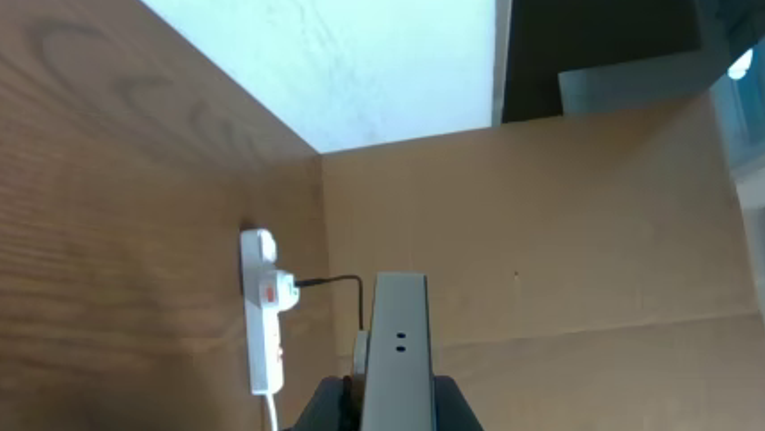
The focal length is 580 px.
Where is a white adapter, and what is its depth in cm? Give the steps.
Pixel: (269, 283)
Endpoints: (265, 230), (278, 390)
Size in the image = √((278 - 265)² + (390 - 230)²) = 161 px
Physical size ≈ 20.6 cm
Distance = focal length · physical size / size in the image = 580 · 20.6 / 161 = 74.2 cm
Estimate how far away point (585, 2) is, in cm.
82.9
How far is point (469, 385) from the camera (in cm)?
106.7
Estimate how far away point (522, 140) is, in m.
1.12
